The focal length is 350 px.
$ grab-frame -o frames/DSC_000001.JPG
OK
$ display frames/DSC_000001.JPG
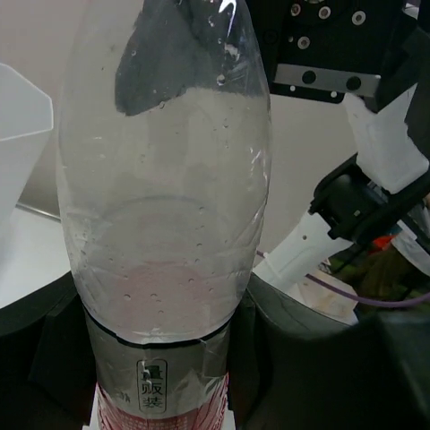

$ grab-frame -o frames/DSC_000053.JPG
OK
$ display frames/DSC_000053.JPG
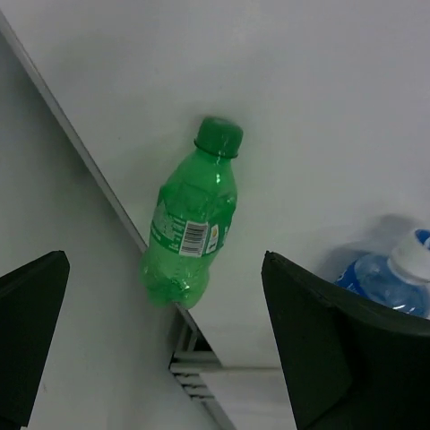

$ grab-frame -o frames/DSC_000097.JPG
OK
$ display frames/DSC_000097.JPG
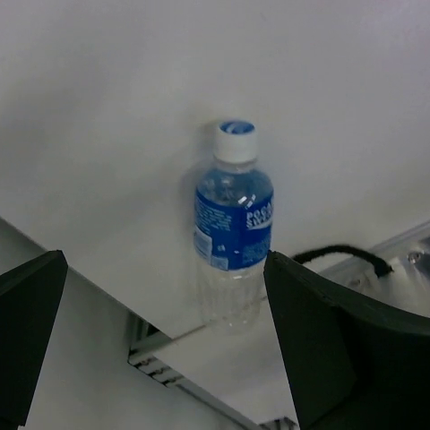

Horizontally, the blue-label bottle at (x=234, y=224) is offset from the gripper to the right.
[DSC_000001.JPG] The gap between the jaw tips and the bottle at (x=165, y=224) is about 7.4 cm.
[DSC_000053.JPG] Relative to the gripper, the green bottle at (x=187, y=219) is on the right.
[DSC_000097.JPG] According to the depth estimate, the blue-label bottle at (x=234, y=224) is 26.3 cm from the camera.
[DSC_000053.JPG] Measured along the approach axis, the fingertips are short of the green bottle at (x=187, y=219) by 7.5 cm.
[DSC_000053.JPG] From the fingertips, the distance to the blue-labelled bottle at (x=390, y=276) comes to 19.9 cm.
